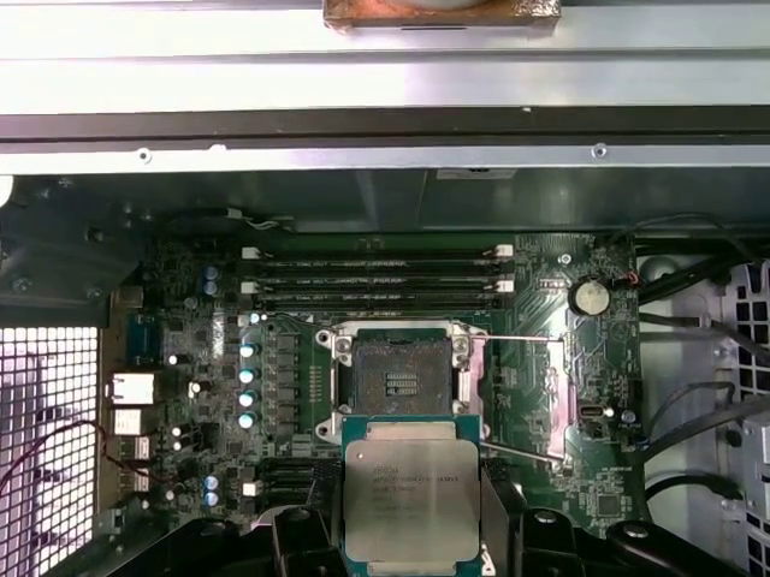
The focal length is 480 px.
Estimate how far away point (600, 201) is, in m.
0.221
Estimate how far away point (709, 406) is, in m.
0.294
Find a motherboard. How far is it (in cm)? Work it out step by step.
Pixel: (268, 335)
Opposite edges: (116, 376), (639, 384)
Span in the image = sqrt((639 - 116)**2 + (384 - 376)**2) = 523 px
True span ~ 29.8 cm
Depth = focal length * true span / span in the image = 480 * 29.8 / 523 = 27.3 cm
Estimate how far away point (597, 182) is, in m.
0.188
